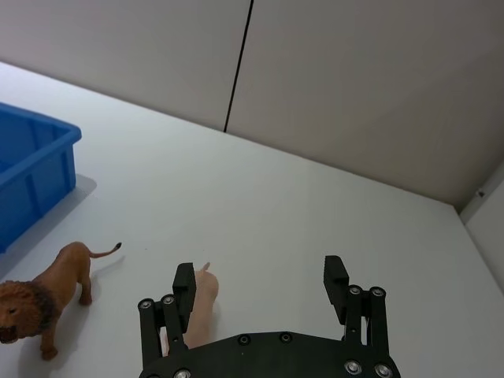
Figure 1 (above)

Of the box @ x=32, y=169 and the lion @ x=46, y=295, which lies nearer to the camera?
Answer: the lion
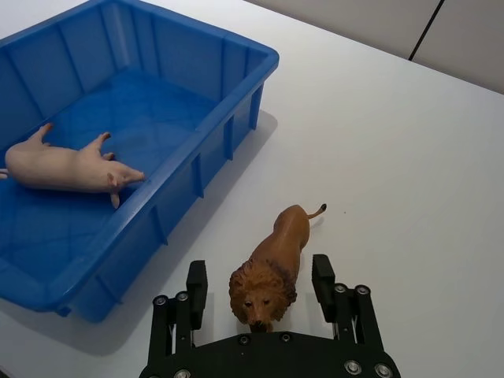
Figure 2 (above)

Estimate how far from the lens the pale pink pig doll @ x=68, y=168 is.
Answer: 21.5 centimetres
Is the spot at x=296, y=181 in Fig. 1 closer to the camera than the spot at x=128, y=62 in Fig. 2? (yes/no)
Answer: no
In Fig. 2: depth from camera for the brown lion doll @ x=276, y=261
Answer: 16.0 centimetres
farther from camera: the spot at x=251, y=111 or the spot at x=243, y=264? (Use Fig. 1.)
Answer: the spot at x=251, y=111
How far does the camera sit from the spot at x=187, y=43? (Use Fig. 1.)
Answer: 48.9 centimetres
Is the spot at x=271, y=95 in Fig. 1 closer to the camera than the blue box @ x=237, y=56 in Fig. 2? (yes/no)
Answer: no
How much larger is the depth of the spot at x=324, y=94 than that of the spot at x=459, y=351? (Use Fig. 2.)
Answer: 15.4 centimetres
